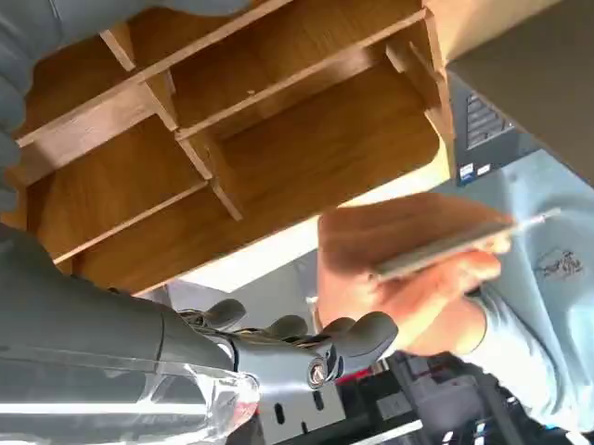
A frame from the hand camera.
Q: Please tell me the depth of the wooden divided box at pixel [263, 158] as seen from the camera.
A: 20.0cm
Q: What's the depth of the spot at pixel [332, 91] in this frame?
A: 20.1cm
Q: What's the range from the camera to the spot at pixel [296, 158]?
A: 19.4cm
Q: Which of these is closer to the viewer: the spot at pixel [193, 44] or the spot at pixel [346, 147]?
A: the spot at pixel [193, 44]
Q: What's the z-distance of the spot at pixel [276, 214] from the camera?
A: 18.6cm
